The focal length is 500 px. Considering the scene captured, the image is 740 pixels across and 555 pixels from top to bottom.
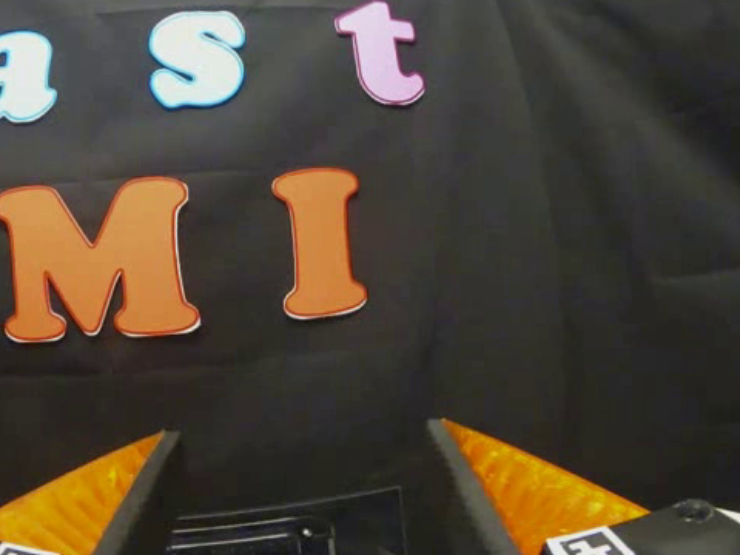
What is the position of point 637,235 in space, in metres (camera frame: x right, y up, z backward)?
(0.560, 0.087, -0.947)

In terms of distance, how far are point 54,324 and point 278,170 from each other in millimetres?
532

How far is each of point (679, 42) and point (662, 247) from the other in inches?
19.68

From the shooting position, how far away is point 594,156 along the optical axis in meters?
1.021

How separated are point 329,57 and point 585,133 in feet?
1.982

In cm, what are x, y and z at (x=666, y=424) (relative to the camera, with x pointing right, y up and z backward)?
(61.8, -35.6, -87.2)

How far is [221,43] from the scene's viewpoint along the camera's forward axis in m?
0.898

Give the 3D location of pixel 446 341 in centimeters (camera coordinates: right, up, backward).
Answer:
(15.4, -14.8, -99.9)

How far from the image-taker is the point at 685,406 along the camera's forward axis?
2.771 ft

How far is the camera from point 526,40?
1149 millimetres

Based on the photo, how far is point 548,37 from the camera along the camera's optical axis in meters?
1.093

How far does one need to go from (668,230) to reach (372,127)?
657mm

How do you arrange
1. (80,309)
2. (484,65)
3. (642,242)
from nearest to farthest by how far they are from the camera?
(80,309)
(642,242)
(484,65)

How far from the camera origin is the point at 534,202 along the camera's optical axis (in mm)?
1095

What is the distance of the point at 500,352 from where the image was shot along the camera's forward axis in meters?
1.027

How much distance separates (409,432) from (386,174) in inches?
23.31

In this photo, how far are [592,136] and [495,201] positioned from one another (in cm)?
29.0

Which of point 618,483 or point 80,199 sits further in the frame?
point 618,483

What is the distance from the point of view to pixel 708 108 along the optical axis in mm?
794

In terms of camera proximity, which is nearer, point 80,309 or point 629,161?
point 80,309

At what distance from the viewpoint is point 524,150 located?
1109 millimetres

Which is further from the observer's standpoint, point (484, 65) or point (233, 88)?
point (484, 65)

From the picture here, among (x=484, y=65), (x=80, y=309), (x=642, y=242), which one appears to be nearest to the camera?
(x=80, y=309)
